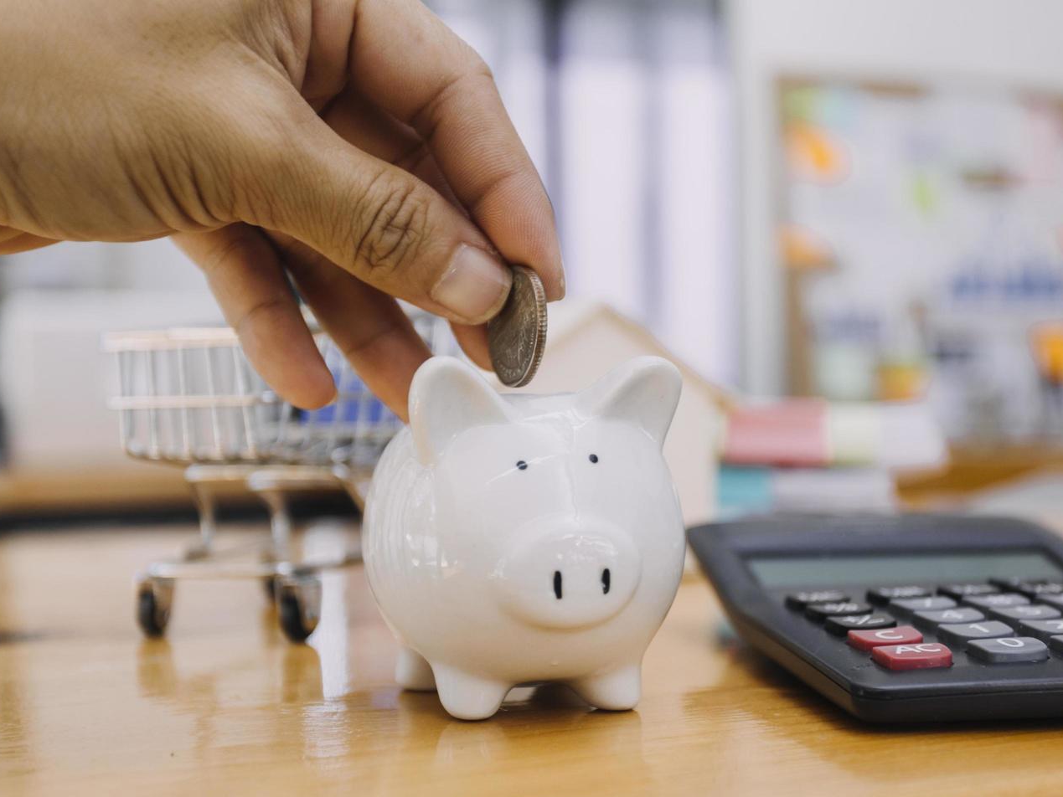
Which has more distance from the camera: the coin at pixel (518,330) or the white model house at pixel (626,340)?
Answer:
the white model house
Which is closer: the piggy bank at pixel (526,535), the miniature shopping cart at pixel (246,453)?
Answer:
the piggy bank
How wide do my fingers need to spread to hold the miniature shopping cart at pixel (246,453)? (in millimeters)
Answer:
around 87 millimeters
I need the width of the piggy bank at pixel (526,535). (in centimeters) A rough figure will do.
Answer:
around 6 centimeters
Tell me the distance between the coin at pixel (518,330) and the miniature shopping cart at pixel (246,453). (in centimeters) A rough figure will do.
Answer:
around 9 centimeters
